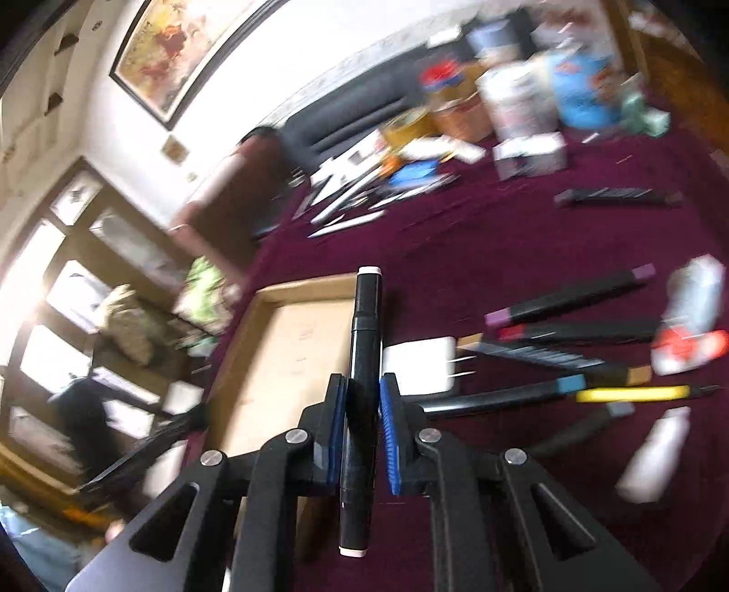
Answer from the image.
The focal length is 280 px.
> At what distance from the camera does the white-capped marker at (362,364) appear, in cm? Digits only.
12.7
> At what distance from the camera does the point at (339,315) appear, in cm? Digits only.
32.5
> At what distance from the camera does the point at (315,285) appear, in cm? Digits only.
33.3
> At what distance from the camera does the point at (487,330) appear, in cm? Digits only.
21.6
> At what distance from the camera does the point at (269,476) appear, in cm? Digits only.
6.2
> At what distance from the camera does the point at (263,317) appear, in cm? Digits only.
40.1
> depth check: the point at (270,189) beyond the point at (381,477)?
yes
